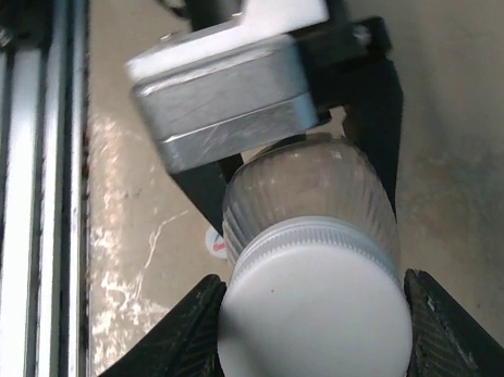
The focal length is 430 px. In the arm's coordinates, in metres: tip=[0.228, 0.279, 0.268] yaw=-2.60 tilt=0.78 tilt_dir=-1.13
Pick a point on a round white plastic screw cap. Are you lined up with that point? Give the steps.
Round white plastic screw cap: pixel (317, 319)
Spot straight below the gripper: (317, 294)
Offset right in the picture ≈ -0.001 m
Offset up in the picture ≈ -0.004 m
Picture right, in the arm's axes = (cos(yaw), sin(yaw)) = (cos(-2.60), sin(-2.60)) = (-0.857, -0.516)
Picture up, in the arm's axes = (-sin(yaw), cos(yaw)) = (0.516, -0.857)
Move = offset right × picture right + offset up × picture up = -0.001 × (-0.857, -0.516) + (-0.004) × (0.516, -0.857) = (-0.001, 0.004) m
New position = tip + move = (0.228, 0.279) + (-0.001, 0.004) = (0.227, 0.283) m
Distance to move = √((-0.001)² + 0.004²) = 0.004 m
Lined up (within 0.02 m)? 0.004 < 0.02, so yes
